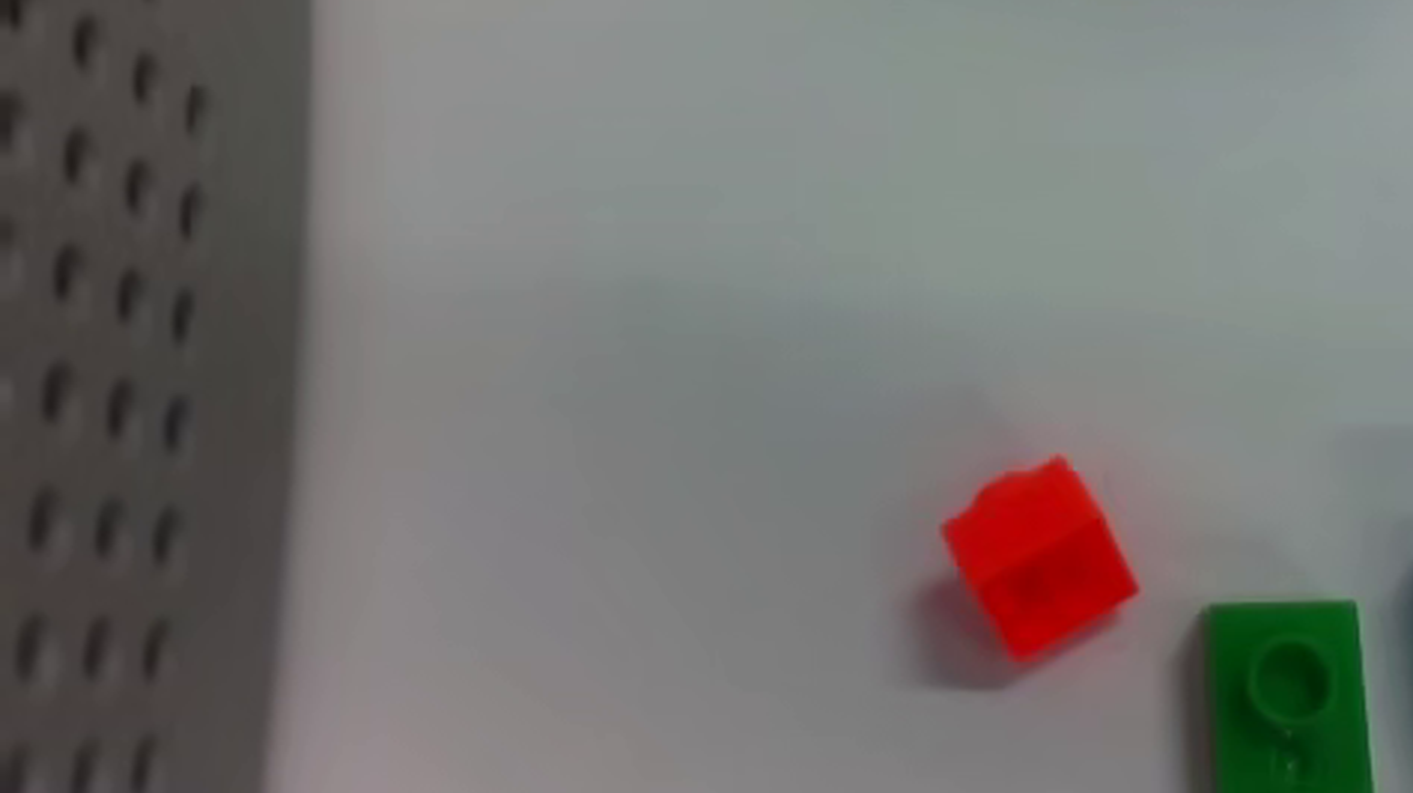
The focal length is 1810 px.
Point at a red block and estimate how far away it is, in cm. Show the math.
Location: (1044, 567)
Opposite edges: (993, 480), (1080, 626)
Apparent size = √((1080 - 993)² + (626 - 480)²) = 170 px
Actual size ≈ 1.8 cm
Depth = focal length · actual size / apparent size = 1810 · 1.8 / 170 = 19.2 cm
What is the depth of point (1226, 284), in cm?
20.5
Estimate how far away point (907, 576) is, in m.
0.201
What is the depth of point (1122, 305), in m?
0.206
